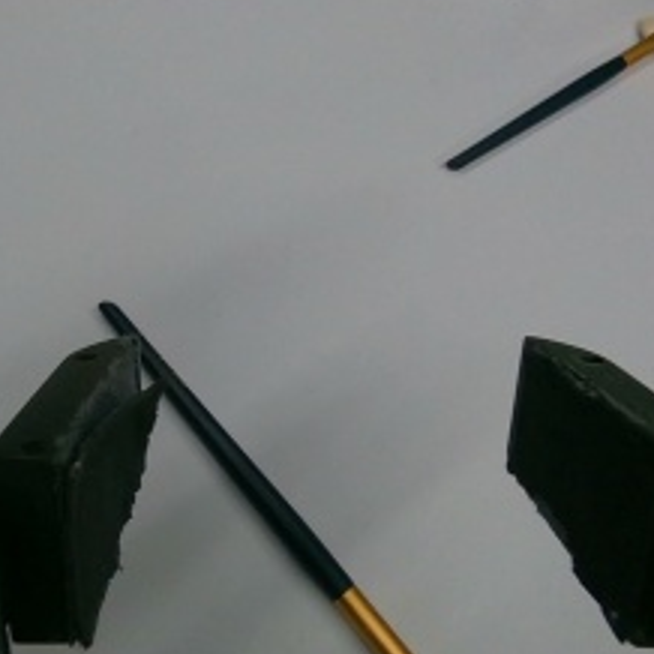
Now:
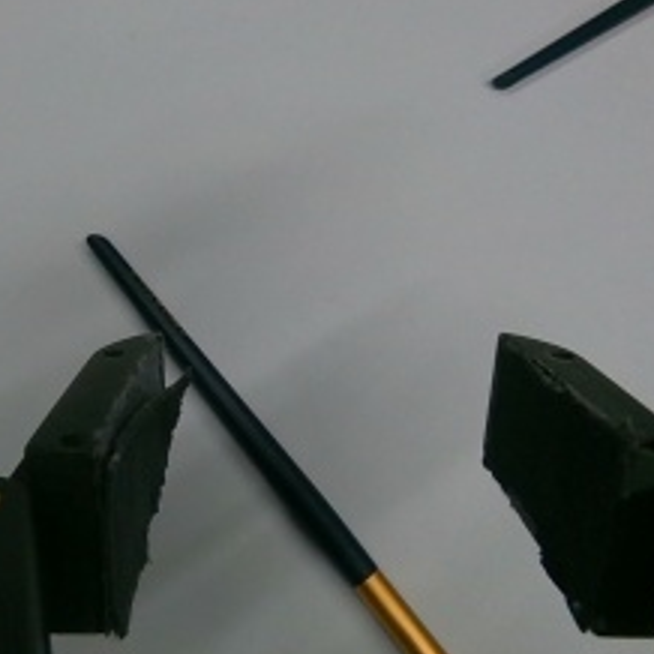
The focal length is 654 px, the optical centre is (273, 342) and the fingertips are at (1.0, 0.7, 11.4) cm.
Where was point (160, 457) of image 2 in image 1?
[136, 463]
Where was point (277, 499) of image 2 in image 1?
[262, 522]
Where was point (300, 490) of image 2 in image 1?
[280, 512]
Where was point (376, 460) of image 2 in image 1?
[353, 486]
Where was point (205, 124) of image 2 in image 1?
[199, 205]
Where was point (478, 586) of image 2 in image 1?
[449, 599]
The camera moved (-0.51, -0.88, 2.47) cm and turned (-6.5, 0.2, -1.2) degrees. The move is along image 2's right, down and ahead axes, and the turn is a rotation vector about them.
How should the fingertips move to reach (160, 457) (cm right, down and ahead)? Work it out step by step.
In image 1: (136, 463)
Lens distortion: small
Without the rotation = (136, 463) rotated by (6.5, -0.2, 1.2) degrees = (134, 385)
Disparity in y = 385 - 457 = -72 px
Pixels from centre = 385 - 342 = 43 px
Depth = (focal length × move down - pixels from centre × move ahead) / disparity = (654 × (-0.88) - 43 × 2.47) / (-72) = (-575.52 - 106.21) / (-72) = -681.73 / (-72) = 9.5 cm
Right of the camera = (x - centre x) × depth / focal length = (160 - 273) × 9.5 / 654 = -1.6 cm
Down from the camera = (y - centre y) × depth / focal length = (457 - 342) × 9.5 / 654 = 1.7 cm
Offset = (right, down, depth) - fingertips = (-1.6, 1.7, 9.5) - (1.0, 0.7, 11.4) = (-2.6, 1.0, -1.9) cm
Between the fingers? maybe
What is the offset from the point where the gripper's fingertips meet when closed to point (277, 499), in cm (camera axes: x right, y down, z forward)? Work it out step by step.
In image 1: (262, 522)
Lens distortion: small
Without the rotation = (262, 522) rotated by (6.5, -0.2, 1.2) degrees = (257, 444)
Disparity in y = 444 - 499 = -55 px
Pixels from centre = 444 - 342 = 102 px
Depth = (focal length × move down - pixels from centre × move ahead) / disparity = (654 × (-0.88) - 102 × 2.47) / (-55) = (-575.52 - 251.94) / (-55) = -827.46 / (-55) = 15.0 cm
Right of the camera = (x - centre x) × depth / focal length = (277 - 273) × 15.0 / 654 = 0.1 cm
Down from the camera = (y - centre y) × depth / focal length = (499 - 342) × 15.0 / 654 = 3.6 cm
Offset = (right, down, depth) - fingertips = (0.1, 3.6, 15.0) - (1.0, 0.7, 11.4) = (-0.9, 2.9, 3.6) cm
Between the fingers? no
